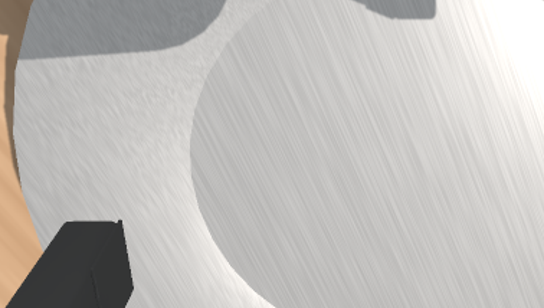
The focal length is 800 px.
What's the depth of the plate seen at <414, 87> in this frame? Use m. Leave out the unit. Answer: 0.255
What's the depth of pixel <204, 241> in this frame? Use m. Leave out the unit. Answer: 0.295
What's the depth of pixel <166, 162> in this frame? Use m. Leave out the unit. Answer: 0.281
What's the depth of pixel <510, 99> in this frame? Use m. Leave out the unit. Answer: 0.251
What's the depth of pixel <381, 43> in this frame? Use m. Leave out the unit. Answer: 0.250
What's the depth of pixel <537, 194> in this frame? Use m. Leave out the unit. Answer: 0.264
